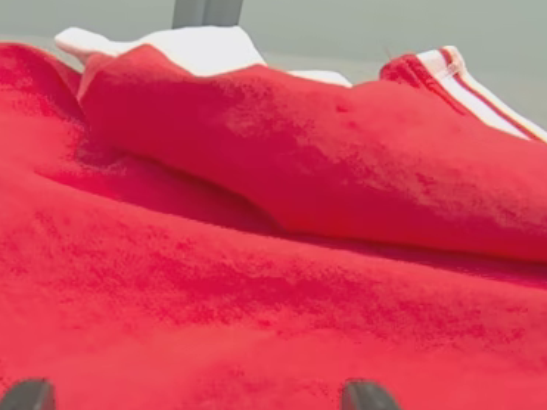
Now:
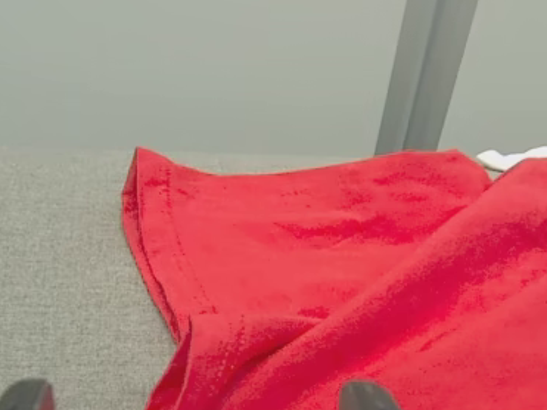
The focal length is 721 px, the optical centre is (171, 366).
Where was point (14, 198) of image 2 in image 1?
out of view
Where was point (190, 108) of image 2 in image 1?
out of view
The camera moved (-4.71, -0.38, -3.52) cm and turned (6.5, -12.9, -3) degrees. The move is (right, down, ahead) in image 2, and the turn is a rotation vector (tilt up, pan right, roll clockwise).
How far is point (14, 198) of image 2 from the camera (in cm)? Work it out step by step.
Same point in image 1: out of view, so can't triangulate
Depth by eye ≈ 37.4 cm
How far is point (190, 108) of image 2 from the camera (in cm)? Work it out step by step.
Same point in image 1: out of view, so can't triangulate
Depth by eye ≈ 73.3 cm
